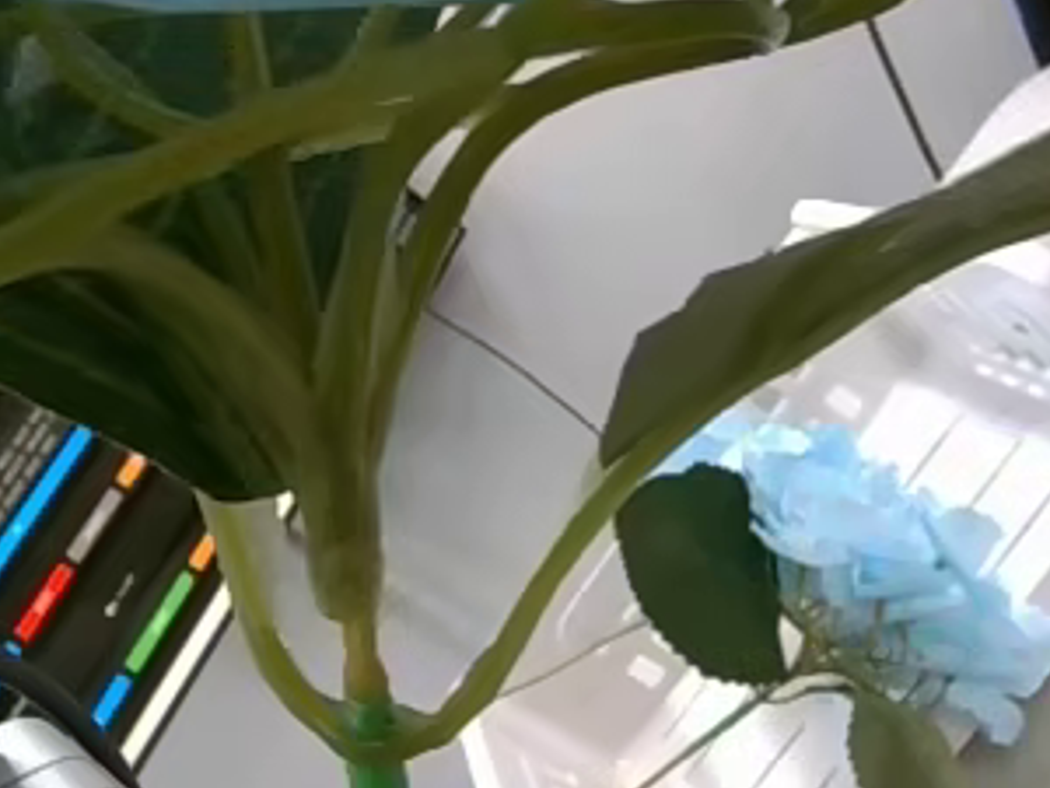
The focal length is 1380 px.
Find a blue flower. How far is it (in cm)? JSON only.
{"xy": [918, 600], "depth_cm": 55.3}
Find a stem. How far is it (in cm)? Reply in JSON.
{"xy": [712, 740], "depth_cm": 72.8}
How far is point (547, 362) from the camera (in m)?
2.371
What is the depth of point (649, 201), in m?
2.347
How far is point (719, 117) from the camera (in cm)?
233.8
